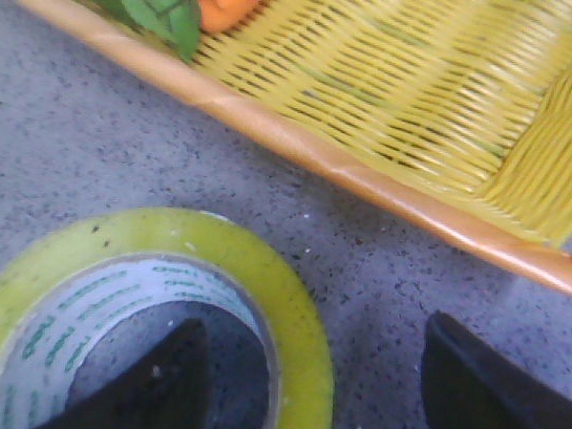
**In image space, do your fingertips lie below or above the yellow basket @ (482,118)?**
below

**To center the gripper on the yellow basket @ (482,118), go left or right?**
right

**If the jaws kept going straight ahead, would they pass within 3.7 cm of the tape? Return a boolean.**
false

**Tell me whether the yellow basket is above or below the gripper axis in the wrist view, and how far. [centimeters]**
up by 3.8 cm

